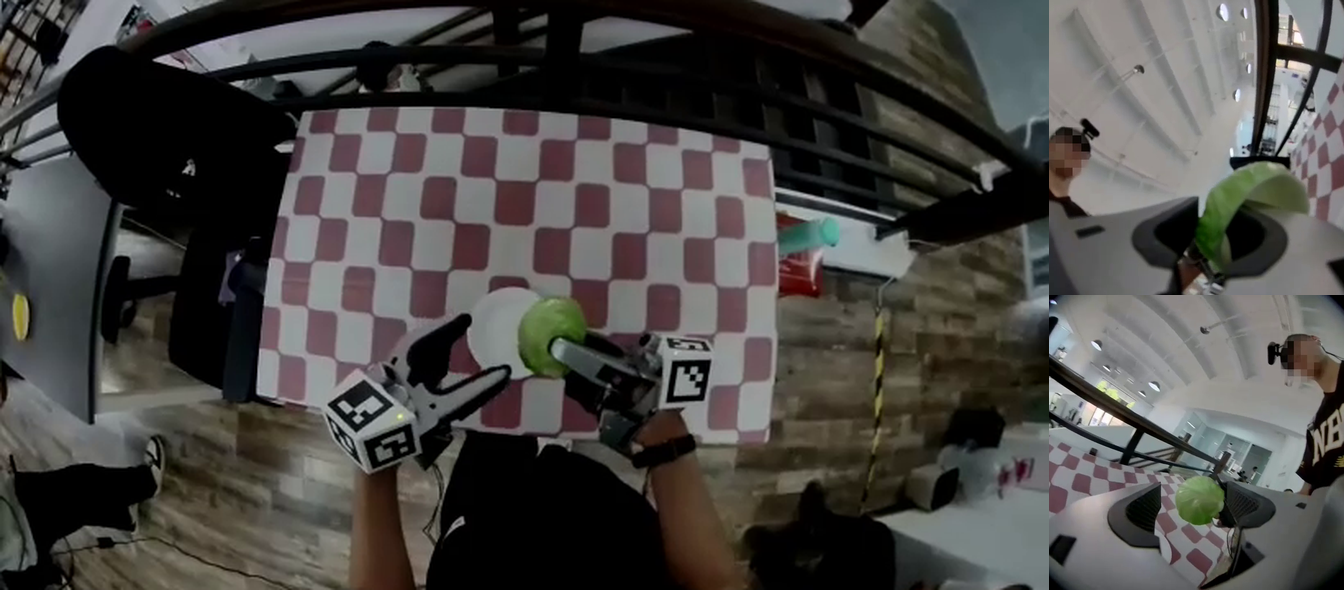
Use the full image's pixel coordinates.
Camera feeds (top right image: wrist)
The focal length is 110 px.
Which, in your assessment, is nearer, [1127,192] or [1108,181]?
[1108,181]

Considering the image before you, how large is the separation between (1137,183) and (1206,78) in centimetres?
442.3

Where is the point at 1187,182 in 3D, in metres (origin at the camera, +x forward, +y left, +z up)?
(4.598, 0.386, -1.489)

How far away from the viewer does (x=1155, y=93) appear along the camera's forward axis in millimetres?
2867

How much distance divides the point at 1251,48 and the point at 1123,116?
6.04 meters

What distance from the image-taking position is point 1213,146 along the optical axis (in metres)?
4.80

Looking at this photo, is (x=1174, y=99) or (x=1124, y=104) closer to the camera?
(x=1124, y=104)

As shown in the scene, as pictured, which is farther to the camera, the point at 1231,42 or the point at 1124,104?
the point at 1231,42

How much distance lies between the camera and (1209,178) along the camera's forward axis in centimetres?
442.9

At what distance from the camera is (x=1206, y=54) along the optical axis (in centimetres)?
356.8

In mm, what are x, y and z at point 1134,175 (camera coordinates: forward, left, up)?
(2738, 1629, -732)

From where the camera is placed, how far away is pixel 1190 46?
3095mm

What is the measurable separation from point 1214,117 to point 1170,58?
326.6cm

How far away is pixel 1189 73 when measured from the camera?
140.16 inches

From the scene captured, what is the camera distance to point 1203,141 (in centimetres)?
503.6

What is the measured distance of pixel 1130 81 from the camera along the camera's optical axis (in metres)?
2.06

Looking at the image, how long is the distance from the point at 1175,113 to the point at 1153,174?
2118 mm
